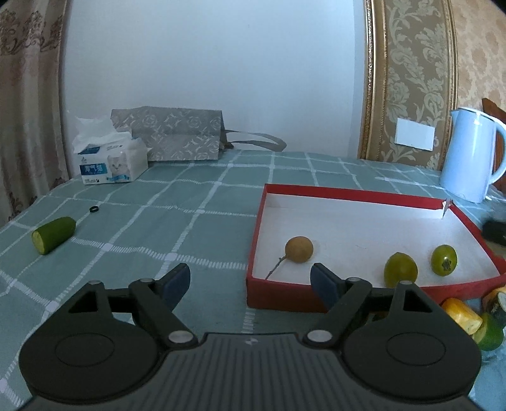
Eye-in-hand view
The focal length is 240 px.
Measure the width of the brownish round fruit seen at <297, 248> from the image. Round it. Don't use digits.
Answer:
Three centimetres.
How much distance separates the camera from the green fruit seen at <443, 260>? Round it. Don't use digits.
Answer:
Nineteen centimetres.
